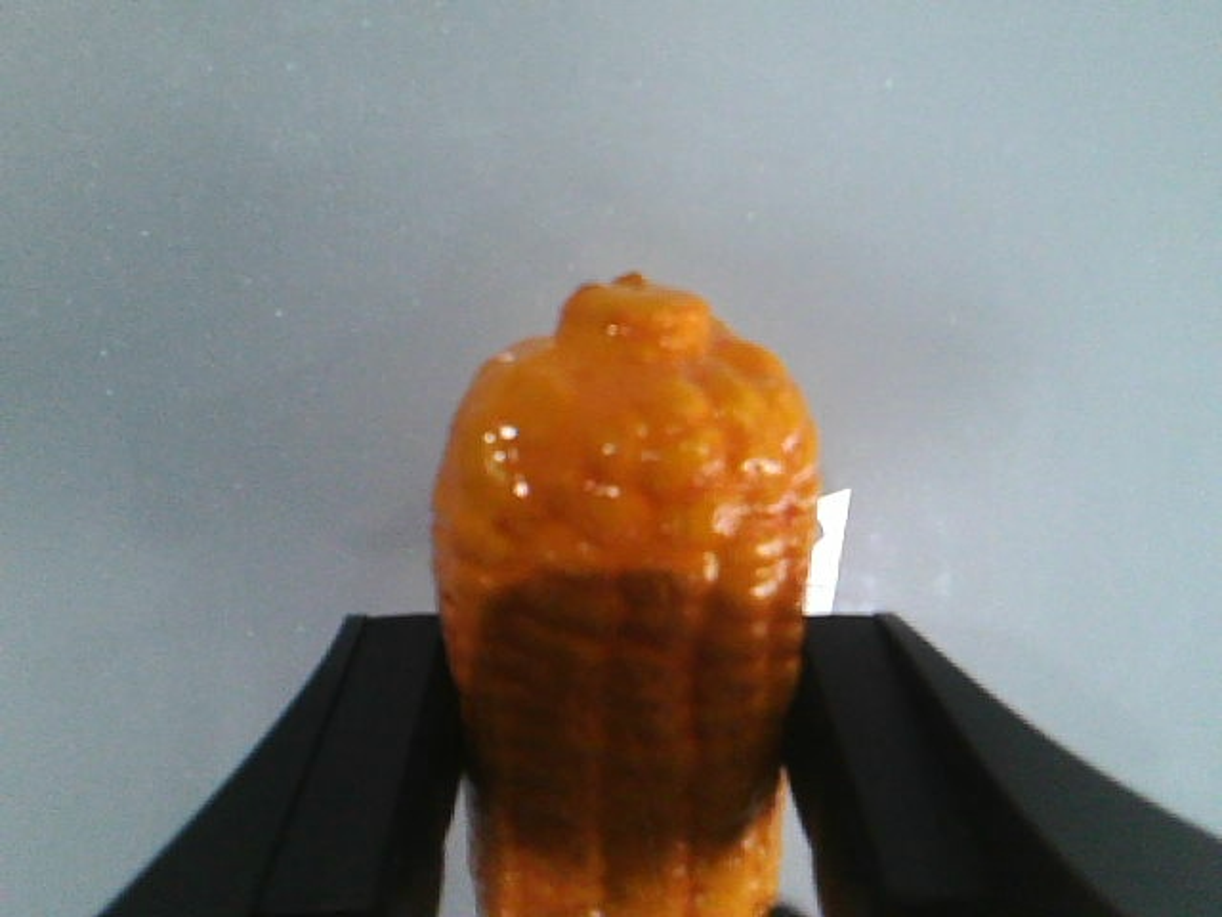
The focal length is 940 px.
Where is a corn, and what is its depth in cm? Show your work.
Location: (625, 495)
Edge pixels: (440, 595), (800, 595)
Size in the image = 800 - 440 = 360 px
Actual size: about 3.8 cm
Distance = focal length * actual size / size in the image = 940 * 3.8 / 360 = 9.9 cm
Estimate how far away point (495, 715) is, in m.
0.10
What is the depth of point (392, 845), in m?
0.08
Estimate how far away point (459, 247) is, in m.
0.14
